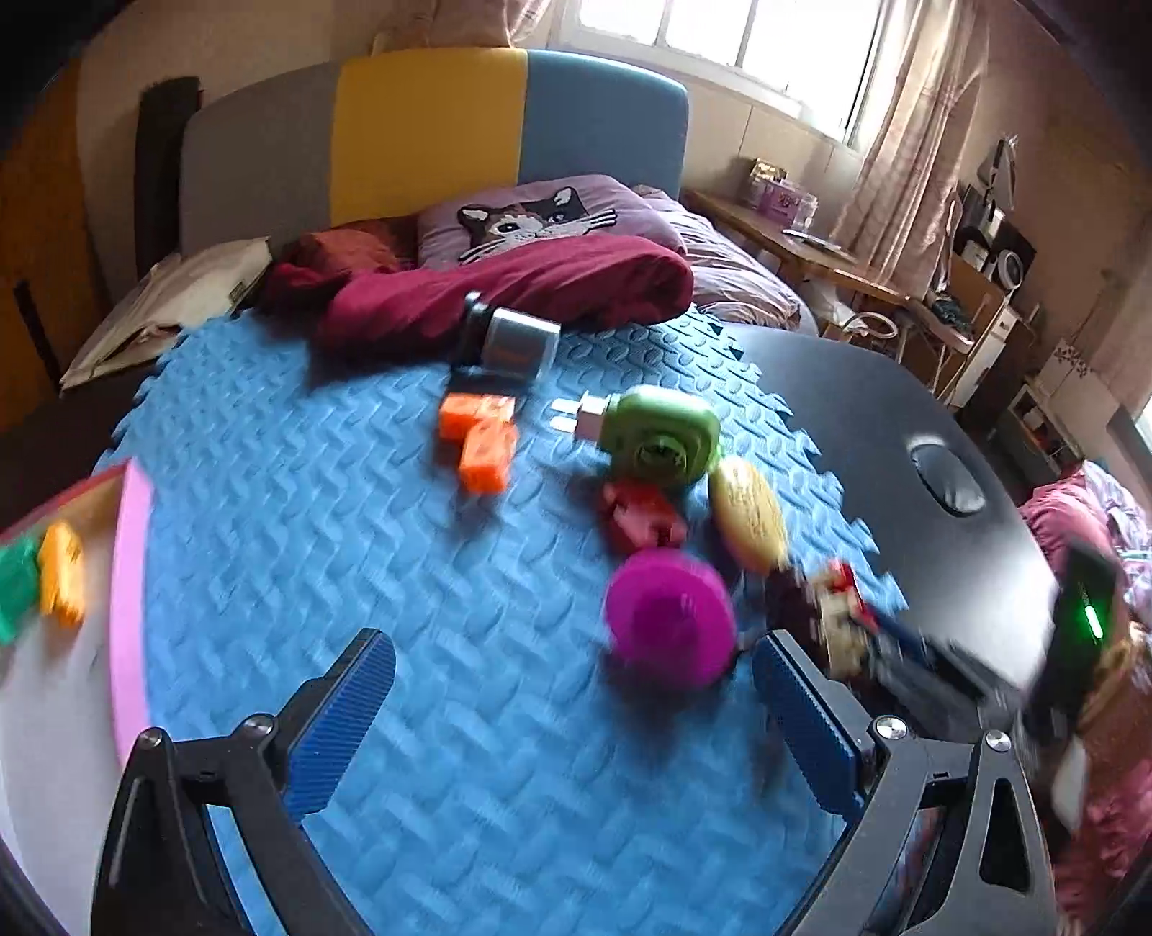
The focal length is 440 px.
closer one (the orange block at pixel (489,443), the maroon cloth at pixel (594,281)): the orange block
real distance the maroon cloth at pixel (594,281) to the orange block at pixel (489,443): 18 centimeters
